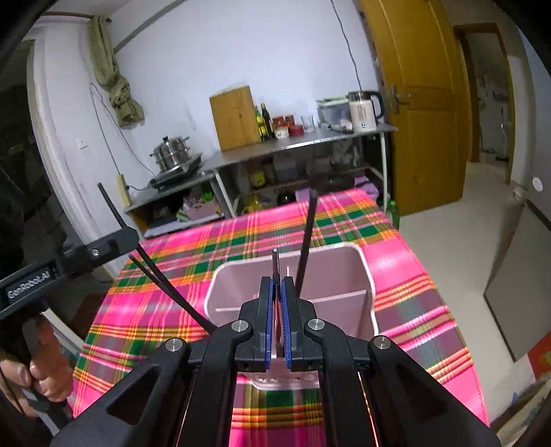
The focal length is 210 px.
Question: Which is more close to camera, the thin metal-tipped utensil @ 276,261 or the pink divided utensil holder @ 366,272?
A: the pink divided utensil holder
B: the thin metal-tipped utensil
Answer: B

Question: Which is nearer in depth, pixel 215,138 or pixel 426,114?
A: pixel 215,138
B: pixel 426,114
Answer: B

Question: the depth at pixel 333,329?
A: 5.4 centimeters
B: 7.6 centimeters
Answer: B

